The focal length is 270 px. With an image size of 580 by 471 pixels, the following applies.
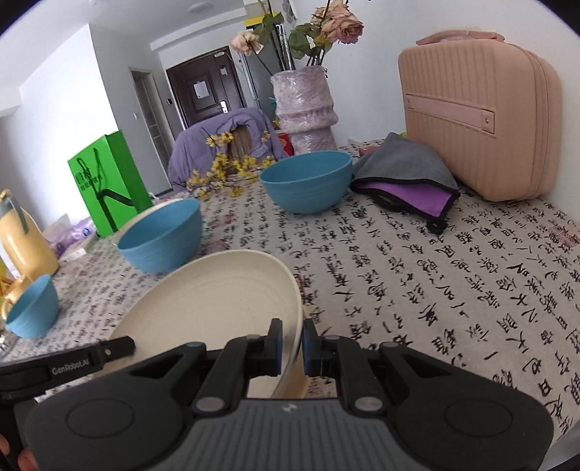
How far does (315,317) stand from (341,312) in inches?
0.95

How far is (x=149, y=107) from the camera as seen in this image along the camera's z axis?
3.079 metres

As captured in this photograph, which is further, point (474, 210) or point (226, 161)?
point (226, 161)

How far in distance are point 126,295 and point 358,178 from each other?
41.0 cm

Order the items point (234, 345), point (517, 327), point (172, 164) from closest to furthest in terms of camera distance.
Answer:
point (234, 345)
point (517, 327)
point (172, 164)

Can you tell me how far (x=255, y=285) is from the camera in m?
0.198

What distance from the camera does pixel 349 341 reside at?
0.095 metres

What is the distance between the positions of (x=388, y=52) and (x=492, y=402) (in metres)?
0.980

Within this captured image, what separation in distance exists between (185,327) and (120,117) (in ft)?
10.409

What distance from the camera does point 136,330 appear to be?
198 millimetres

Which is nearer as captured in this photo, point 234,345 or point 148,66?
point 234,345

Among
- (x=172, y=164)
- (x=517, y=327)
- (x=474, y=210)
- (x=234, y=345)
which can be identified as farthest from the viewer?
(x=172, y=164)

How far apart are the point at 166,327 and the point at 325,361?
16.1 centimetres

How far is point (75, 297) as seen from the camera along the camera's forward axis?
0.411 meters

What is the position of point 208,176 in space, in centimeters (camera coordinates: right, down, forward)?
(-20.6, -21.4, 63.2)

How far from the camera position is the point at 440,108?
32.8cm

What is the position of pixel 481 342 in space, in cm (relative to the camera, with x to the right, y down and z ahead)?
(15.2, 6.4, 16.9)

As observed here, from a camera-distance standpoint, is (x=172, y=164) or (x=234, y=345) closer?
(x=234, y=345)

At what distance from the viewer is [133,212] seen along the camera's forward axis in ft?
2.090

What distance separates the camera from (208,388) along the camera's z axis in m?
0.062

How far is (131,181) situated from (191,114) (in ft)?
14.563

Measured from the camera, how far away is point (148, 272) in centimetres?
36.6

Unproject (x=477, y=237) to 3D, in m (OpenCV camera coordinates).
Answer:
(0.224, -0.029, 0.268)
